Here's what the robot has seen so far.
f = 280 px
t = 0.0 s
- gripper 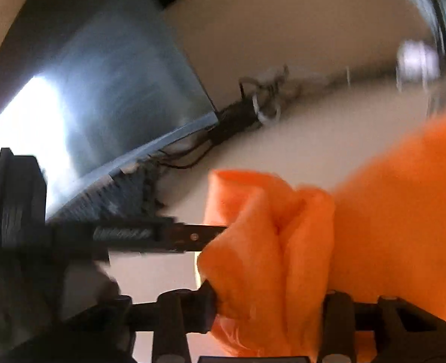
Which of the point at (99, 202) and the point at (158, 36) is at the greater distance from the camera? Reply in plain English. Looks like the point at (99, 202).
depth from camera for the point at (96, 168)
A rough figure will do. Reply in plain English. 555 millimetres or so.
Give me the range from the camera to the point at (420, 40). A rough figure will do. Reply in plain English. Its depth is about 360 millimetres.
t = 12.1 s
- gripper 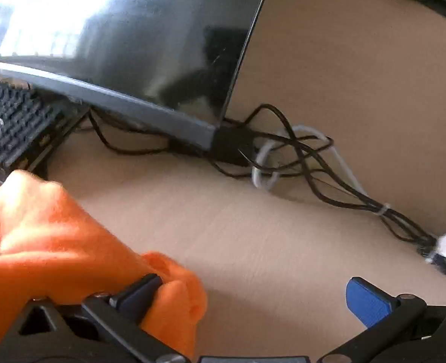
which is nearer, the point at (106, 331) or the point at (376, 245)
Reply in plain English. The point at (106, 331) is in front.
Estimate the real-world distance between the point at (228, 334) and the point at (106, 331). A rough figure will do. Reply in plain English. The distance is about 141 millimetres.
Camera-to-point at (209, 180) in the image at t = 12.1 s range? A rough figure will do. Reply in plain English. Looks like 351 millimetres.
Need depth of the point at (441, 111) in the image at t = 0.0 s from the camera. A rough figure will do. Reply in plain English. 275 millimetres, roughly.
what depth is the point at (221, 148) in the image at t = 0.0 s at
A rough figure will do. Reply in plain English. Maybe 531 millimetres.
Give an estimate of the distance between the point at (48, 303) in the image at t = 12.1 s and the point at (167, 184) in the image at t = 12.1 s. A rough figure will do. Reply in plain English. Best guess: 251 millimetres.
